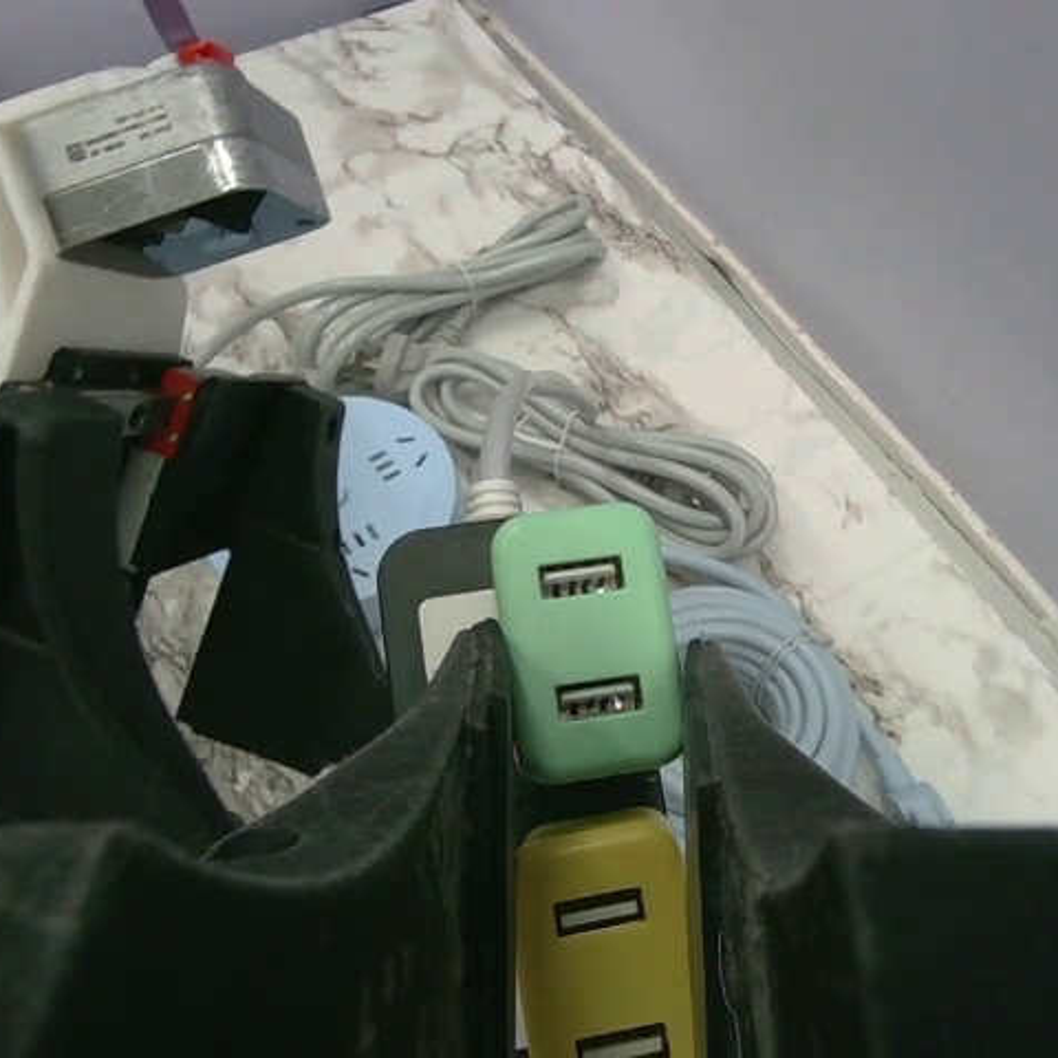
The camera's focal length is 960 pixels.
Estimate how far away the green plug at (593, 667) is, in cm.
14.1
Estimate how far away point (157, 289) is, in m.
0.202
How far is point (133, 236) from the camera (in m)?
0.178
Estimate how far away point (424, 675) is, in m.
0.181
